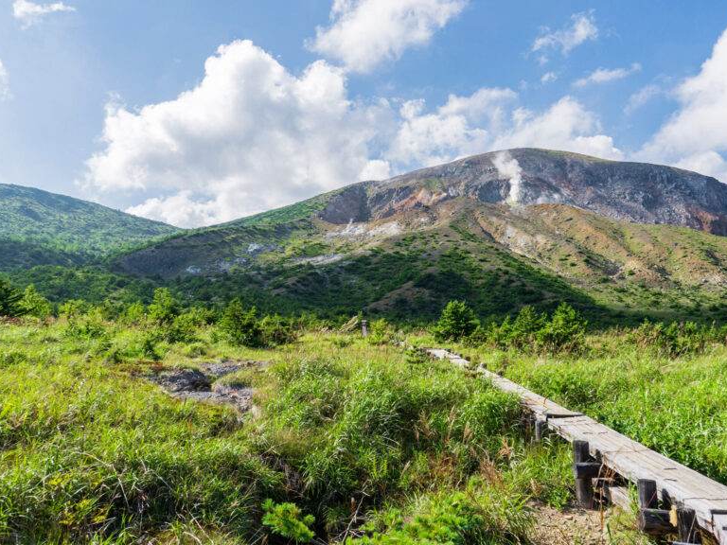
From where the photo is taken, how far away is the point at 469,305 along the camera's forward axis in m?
52.3

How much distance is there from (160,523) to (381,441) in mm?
2561

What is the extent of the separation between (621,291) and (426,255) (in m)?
36.2

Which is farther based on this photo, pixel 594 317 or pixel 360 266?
pixel 360 266

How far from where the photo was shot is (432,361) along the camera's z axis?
8.38m

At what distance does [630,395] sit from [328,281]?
65713 mm

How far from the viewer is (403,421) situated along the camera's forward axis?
5.39m

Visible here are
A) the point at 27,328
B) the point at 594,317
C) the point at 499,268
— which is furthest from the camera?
the point at 499,268

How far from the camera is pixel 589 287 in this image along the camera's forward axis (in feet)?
201

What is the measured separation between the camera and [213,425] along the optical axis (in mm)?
5026

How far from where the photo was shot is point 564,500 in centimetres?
397

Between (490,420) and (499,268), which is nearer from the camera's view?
(490,420)

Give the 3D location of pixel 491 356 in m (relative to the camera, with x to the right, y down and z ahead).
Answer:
(3.54, 2.31, 9.65)

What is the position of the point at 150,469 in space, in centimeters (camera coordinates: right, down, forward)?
(-204, 191, 365)

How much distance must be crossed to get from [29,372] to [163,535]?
4399 millimetres

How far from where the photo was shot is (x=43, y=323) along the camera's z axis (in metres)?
13.0

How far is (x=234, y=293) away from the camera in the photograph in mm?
62358

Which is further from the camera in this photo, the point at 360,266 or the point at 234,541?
the point at 360,266

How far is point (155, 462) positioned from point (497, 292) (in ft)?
184

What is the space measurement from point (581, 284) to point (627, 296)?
8.85 m

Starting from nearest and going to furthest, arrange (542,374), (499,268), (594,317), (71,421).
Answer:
(71,421)
(542,374)
(594,317)
(499,268)

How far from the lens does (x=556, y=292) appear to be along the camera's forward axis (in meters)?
52.2

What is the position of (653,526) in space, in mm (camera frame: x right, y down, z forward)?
(2568, 2250, 3006)
